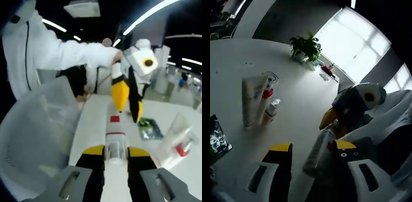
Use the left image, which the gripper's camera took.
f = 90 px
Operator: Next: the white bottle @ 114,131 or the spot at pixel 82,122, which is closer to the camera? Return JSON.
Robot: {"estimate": "white bottle @ 114,131"}
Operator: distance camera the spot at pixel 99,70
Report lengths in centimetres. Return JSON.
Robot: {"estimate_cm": 172.7}
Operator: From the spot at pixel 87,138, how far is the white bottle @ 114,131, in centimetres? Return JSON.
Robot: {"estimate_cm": 21.6}
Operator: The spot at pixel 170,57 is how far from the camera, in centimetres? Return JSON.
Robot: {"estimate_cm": 299.9}
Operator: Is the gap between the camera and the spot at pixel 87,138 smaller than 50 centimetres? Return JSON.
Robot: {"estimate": true}
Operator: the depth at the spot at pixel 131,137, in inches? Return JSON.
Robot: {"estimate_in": 12.5}
